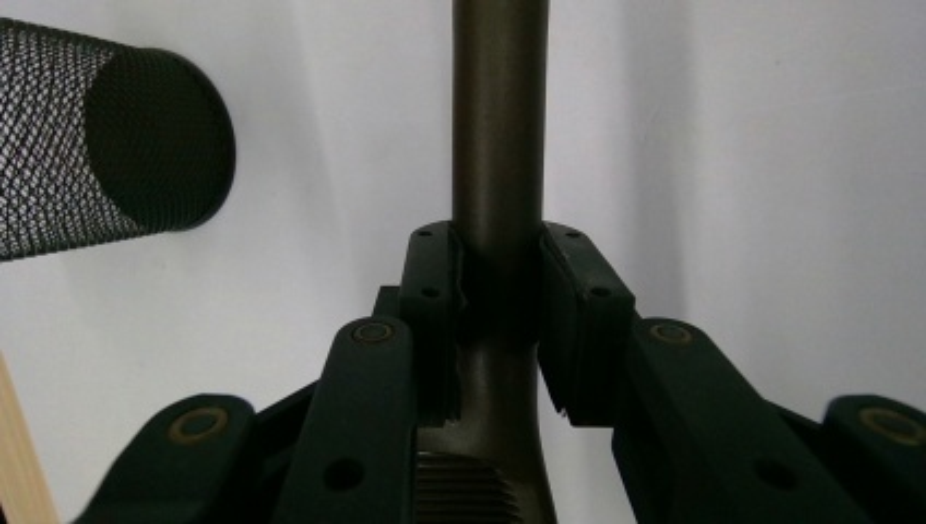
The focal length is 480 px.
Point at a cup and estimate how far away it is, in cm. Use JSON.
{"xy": [97, 143], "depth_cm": 15.8}
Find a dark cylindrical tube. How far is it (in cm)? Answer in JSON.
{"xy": [496, 132], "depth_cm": 8.1}
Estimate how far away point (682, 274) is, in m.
0.174
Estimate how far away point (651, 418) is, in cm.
6.5
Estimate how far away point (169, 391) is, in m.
0.256
